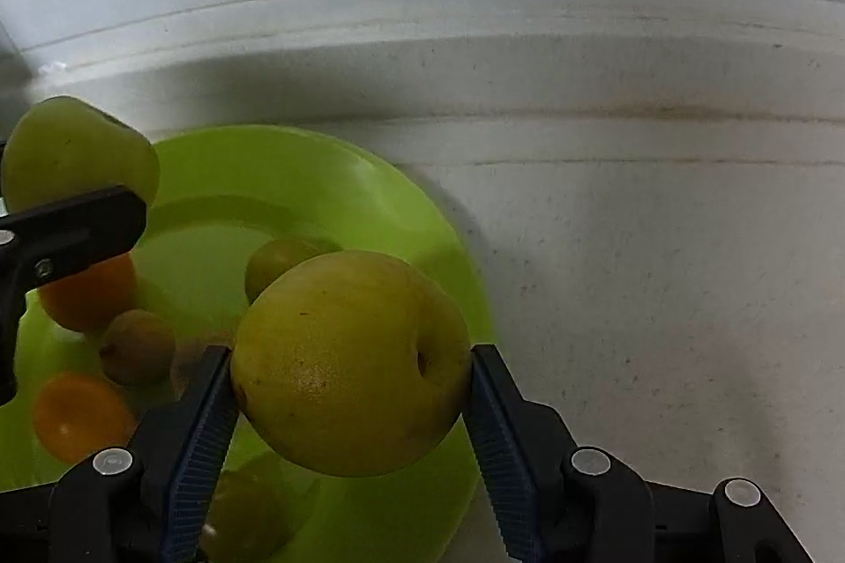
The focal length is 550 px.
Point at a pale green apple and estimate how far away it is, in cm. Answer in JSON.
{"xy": [349, 366], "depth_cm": 9.6}
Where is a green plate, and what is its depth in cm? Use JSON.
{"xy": [236, 187], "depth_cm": 22.5}
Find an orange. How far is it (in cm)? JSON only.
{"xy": [79, 413], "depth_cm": 14.8}
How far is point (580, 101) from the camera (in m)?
0.228
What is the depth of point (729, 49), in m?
0.189
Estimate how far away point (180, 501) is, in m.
0.073
